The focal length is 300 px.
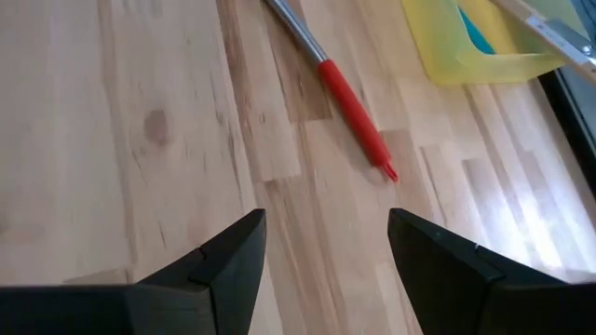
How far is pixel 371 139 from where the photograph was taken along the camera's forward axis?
0.283m

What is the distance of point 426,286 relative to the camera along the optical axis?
80 mm

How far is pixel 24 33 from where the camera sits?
0.229m

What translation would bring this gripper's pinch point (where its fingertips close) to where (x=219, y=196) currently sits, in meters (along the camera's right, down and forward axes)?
(-0.078, 0.005, 0.129)

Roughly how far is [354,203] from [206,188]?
0.128 m

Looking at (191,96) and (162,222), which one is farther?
(191,96)

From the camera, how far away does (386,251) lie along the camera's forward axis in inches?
10.56

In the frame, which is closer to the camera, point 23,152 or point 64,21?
point 23,152

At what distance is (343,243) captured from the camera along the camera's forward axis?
258mm

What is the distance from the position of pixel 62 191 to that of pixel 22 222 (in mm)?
28

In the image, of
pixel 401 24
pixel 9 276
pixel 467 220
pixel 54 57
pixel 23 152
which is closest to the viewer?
pixel 9 276

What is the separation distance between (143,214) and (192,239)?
0.128 ft

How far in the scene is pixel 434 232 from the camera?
8.4 cm

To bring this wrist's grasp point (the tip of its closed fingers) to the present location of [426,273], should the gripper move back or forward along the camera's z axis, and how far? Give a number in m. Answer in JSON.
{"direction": "back", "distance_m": 0.029}

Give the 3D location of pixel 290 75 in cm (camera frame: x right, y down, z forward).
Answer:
(-1.4, -8.8, 29.0)

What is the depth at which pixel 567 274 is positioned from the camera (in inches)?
12.68

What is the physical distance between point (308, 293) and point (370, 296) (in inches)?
2.14

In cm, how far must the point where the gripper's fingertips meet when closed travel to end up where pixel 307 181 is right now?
15.6

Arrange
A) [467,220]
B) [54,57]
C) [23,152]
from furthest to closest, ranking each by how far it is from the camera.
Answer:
[467,220]
[54,57]
[23,152]

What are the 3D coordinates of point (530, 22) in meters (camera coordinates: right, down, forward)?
(0.244, -0.156, 0.322)

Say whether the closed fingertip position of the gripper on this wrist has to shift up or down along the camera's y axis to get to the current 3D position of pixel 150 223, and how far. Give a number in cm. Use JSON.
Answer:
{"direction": "down", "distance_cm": 2.2}

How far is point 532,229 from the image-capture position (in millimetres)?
326

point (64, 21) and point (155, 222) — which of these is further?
point (64, 21)

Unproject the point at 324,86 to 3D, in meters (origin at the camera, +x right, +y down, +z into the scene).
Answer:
(0.020, -0.081, 0.298)

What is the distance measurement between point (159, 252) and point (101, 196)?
0.057 m

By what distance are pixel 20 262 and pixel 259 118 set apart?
19.2cm

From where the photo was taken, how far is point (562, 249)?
330 millimetres
